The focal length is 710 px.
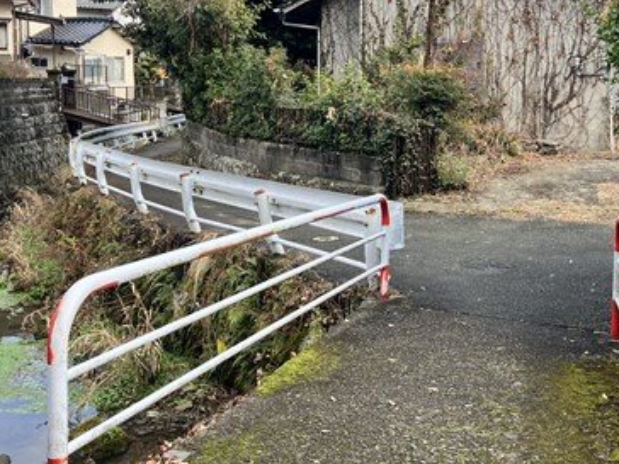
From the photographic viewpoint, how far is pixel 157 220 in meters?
9.99

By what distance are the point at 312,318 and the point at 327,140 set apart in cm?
580

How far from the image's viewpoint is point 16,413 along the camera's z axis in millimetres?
7254

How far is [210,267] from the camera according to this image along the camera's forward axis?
299 inches

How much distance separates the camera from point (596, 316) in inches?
226

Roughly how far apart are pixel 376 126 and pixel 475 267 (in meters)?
4.11

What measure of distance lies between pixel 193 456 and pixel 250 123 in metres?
10.0

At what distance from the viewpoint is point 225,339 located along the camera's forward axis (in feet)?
22.7

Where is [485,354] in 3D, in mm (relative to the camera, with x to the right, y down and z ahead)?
(1215, 843, 4903)

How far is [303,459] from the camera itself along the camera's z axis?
3.60 m

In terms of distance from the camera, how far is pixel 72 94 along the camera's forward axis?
26.8 m

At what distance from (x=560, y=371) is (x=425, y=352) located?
0.91 m

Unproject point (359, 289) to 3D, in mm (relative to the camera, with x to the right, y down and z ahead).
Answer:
(464, 520, 6549)

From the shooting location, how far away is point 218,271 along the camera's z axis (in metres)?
7.54

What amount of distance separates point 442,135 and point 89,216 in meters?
5.72

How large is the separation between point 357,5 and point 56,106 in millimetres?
12081

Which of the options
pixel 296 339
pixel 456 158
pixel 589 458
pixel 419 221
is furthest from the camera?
pixel 456 158

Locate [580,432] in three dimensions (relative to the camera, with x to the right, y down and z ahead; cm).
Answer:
(144, 106, 375)

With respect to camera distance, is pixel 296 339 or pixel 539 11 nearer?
pixel 296 339

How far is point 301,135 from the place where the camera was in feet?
39.4

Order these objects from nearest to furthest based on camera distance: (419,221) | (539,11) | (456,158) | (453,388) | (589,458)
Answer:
(589,458) < (453,388) < (419,221) < (456,158) < (539,11)

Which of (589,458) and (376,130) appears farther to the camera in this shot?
(376,130)
